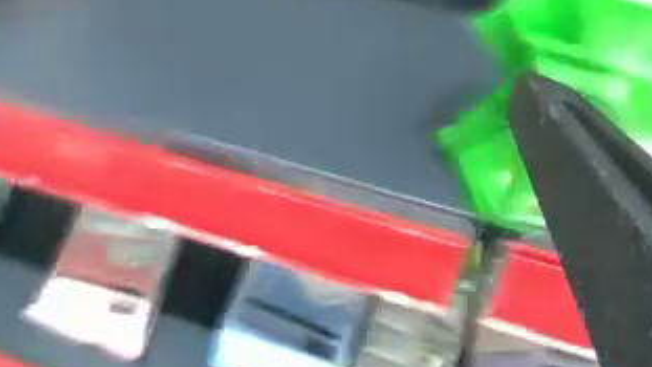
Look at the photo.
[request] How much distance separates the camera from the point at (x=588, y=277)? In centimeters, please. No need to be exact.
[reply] ~12 centimeters.
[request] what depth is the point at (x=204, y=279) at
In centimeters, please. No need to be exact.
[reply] ~72 centimeters.
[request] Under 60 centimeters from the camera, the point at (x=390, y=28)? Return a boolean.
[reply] True
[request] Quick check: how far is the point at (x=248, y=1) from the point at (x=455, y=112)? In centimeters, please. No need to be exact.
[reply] ~13 centimeters.
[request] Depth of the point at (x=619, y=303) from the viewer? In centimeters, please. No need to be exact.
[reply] ~11 centimeters.
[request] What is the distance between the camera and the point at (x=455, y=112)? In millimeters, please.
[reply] ~341 millimeters.
